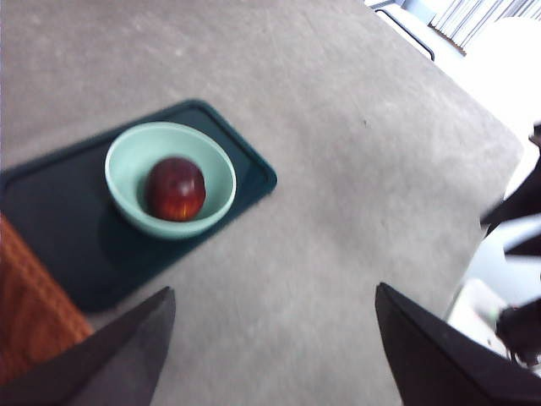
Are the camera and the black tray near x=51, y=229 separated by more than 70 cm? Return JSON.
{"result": false}
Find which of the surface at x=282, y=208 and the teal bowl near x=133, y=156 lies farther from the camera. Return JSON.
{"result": "surface at x=282, y=208"}
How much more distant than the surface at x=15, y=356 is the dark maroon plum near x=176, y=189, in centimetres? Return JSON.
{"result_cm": 7.6}
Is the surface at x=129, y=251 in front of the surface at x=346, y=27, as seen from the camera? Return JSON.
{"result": true}
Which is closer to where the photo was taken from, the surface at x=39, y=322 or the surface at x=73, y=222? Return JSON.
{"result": "surface at x=39, y=322"}
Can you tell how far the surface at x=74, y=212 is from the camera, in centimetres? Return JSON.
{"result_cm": 36.7}
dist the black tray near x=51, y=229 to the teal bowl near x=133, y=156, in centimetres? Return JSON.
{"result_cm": 10.2}
